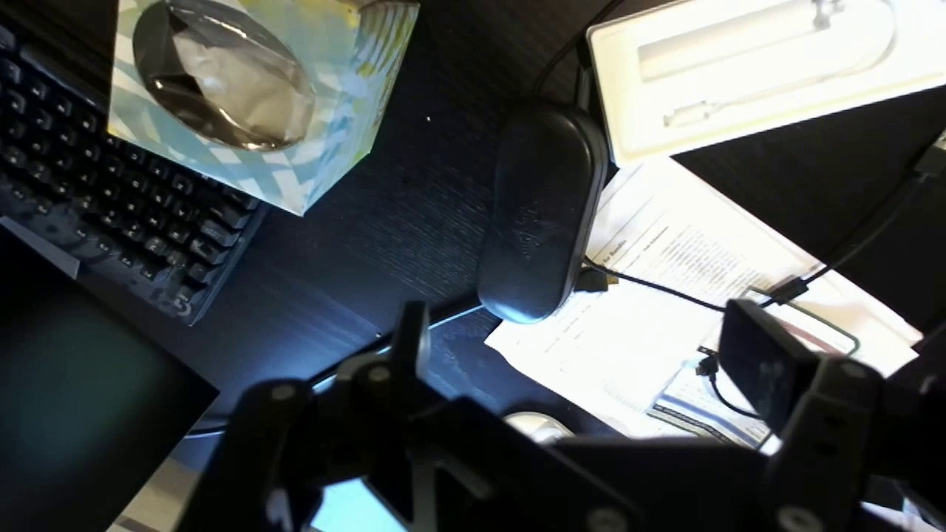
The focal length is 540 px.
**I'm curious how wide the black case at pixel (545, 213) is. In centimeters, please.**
It measures about 7.2 centimeters.

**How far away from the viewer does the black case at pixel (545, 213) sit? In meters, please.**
It's about 0.378 meters away.

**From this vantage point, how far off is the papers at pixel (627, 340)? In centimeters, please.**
The papers at pixel (627, 340) sits about 47.5 centimeters away.

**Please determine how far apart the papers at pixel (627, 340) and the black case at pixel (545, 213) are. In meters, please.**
Close to 0.164 meters.

